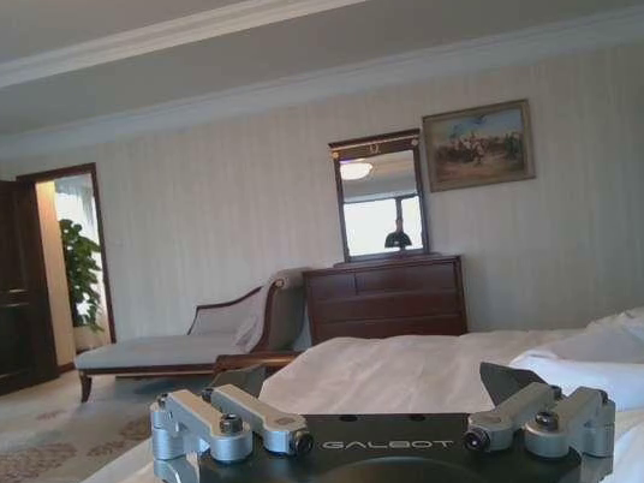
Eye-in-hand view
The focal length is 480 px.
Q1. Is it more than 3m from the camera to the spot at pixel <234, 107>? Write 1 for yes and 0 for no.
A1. 1

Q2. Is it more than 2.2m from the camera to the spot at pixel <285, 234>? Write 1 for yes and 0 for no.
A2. 1

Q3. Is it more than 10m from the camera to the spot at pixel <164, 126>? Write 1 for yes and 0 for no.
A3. 0

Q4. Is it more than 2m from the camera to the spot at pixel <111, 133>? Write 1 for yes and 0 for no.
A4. 1

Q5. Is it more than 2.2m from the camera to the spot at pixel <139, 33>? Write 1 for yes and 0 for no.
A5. 1

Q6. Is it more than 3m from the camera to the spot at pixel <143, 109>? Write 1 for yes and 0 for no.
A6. 1

